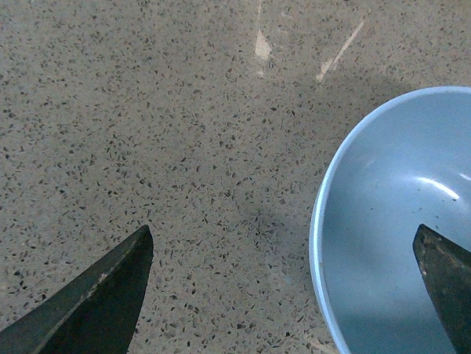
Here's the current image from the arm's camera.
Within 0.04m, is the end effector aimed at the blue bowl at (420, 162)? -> No.
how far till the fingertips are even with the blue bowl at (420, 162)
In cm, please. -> 8
